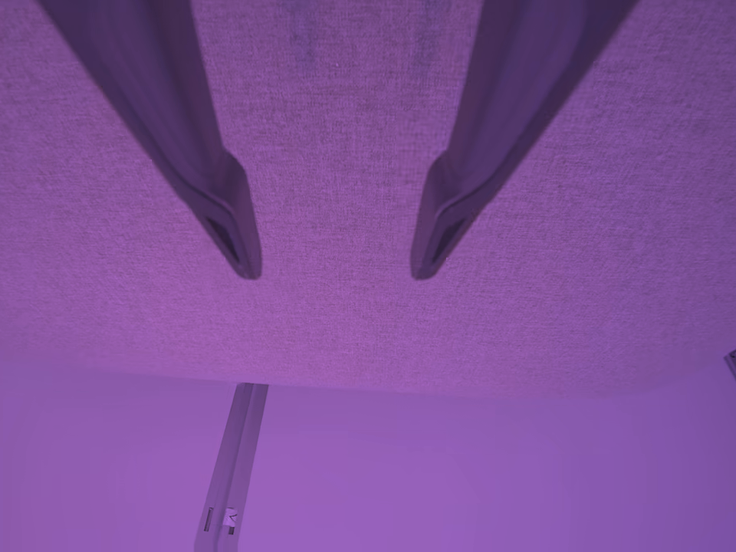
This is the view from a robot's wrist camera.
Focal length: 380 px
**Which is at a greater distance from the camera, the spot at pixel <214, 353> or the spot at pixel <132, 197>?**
the spot at pixel <214, 353>

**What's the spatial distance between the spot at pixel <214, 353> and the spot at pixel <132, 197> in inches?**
7.5in

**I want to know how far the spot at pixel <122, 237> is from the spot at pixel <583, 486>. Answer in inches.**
30.6in

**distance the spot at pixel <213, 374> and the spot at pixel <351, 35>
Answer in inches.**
15.0in

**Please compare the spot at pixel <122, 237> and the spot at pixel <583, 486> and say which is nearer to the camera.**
the spot at pixel <122, 237>

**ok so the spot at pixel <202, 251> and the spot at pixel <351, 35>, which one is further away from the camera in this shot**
the spot at pixel <202, 251>

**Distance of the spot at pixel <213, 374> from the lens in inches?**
16.4in

